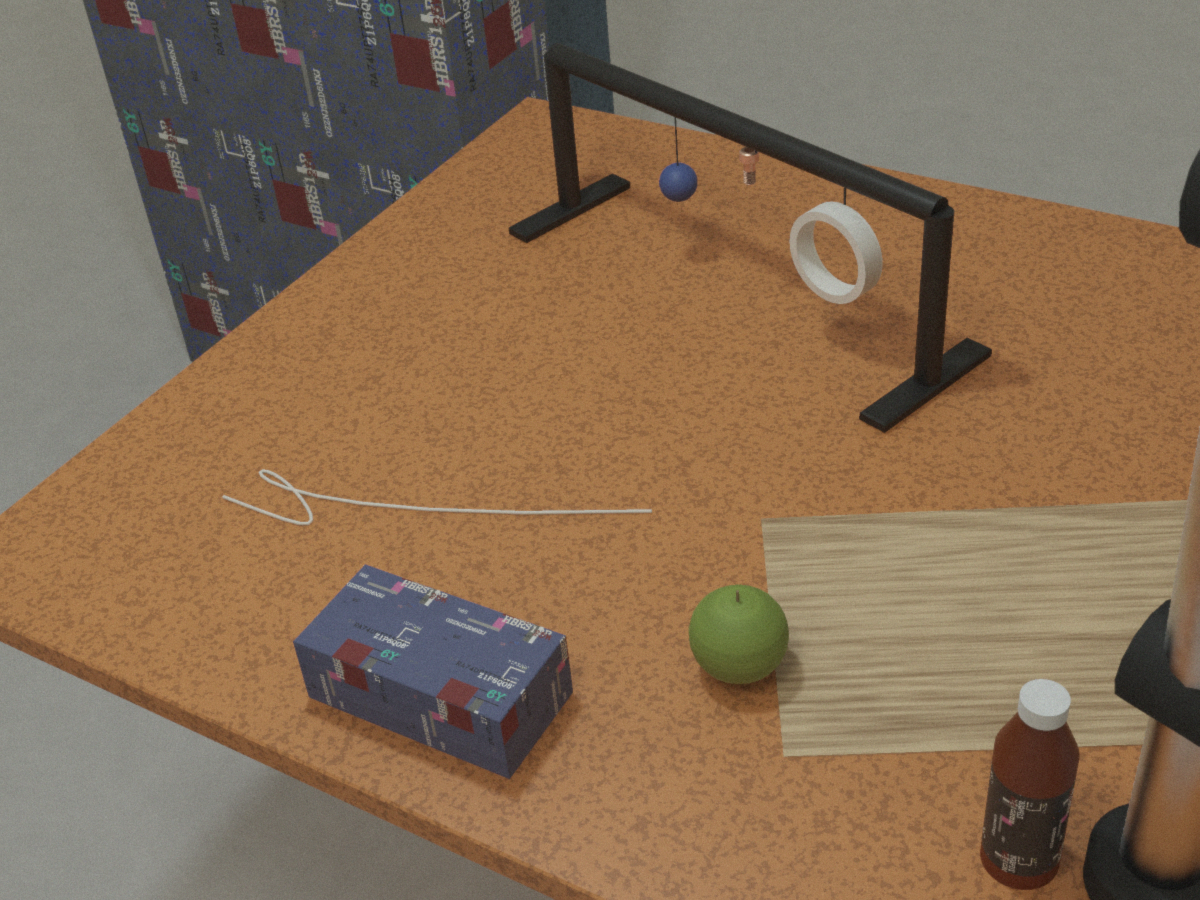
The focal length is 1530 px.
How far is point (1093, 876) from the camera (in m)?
0.990
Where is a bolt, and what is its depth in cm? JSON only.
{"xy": [749, 164], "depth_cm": 147.3}
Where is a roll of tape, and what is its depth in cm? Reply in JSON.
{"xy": [858, 241], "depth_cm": 138.7}
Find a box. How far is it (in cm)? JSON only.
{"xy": [436, 669], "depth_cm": 112.4}
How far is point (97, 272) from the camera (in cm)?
336.7
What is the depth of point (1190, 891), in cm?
96.6
